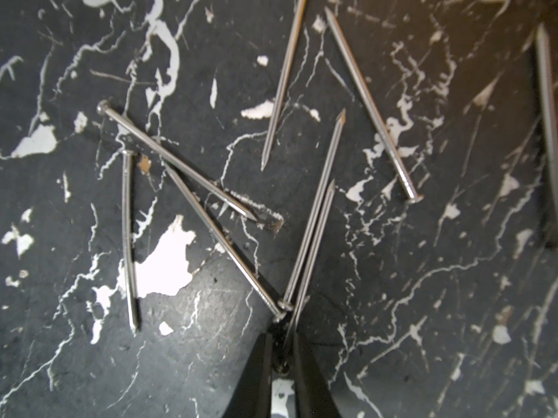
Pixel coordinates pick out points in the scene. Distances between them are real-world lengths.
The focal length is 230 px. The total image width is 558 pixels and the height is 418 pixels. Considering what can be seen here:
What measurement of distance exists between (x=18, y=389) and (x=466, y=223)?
212 millimetres

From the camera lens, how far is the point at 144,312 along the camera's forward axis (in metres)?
0.104

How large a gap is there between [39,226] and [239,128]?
0.100m

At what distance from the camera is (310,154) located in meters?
0.094

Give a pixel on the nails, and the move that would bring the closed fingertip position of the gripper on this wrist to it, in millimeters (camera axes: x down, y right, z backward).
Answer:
(181, 164), offset (-68, -42, -2)

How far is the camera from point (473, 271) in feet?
0.294

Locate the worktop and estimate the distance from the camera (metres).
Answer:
(428,326), 0.092 metres

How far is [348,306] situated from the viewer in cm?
9.5

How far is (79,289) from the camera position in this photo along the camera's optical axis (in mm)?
107

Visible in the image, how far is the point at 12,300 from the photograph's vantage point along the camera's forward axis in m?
0.111

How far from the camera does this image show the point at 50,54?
0.102 metres

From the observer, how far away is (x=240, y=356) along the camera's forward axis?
0.101 metres

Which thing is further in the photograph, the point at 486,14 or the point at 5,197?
the point at 5,197

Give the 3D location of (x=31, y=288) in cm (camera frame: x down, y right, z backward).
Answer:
(3.4, -11.4, -10.9)

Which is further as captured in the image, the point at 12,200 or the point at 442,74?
the point at 12,200

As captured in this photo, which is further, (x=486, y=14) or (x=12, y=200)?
(x=12, y=200)

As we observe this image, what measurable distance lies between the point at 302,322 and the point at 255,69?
0.098 m

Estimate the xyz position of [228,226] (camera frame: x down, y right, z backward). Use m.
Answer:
(0.007, -0.021, -0.099)

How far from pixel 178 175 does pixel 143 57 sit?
47mm
